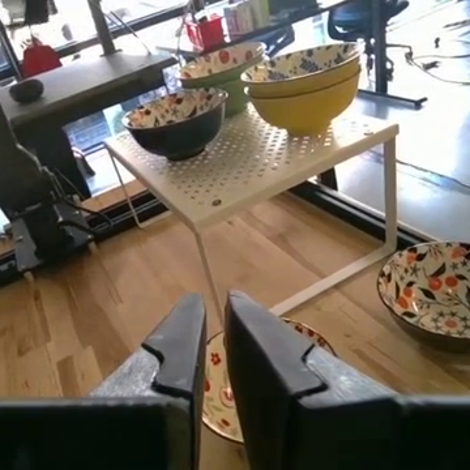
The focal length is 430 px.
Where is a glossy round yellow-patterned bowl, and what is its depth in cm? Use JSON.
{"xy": [302, 112], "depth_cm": 41.1}
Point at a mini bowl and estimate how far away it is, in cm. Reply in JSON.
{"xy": [174, 124], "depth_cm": 43.0}
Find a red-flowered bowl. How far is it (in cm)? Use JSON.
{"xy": [219, 418], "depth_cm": 35.6}
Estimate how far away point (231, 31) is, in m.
2.221
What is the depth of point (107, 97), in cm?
107.8
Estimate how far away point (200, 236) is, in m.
0.376
